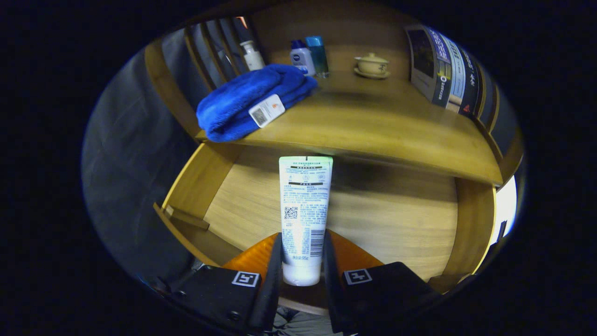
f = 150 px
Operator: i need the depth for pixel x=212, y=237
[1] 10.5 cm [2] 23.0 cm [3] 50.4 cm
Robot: 2
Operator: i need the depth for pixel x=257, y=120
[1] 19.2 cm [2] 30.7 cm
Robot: 1
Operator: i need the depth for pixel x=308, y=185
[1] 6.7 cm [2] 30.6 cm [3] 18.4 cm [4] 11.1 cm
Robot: 4
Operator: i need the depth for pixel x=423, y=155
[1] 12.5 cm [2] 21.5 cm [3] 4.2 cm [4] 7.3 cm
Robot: 1
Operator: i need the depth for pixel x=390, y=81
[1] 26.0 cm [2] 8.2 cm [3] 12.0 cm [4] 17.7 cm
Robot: 1
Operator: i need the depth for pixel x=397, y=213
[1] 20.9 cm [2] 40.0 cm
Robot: 1
